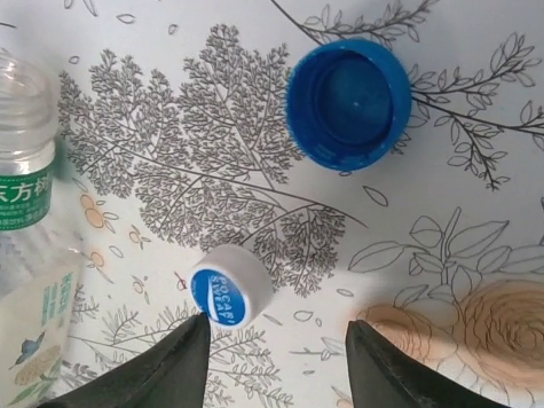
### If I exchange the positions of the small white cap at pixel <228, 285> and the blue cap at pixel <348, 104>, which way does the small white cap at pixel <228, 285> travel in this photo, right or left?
Right

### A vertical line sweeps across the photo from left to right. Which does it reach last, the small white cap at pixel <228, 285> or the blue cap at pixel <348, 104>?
The blue cap

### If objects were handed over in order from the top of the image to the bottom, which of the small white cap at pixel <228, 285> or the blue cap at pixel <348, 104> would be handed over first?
The blue cap

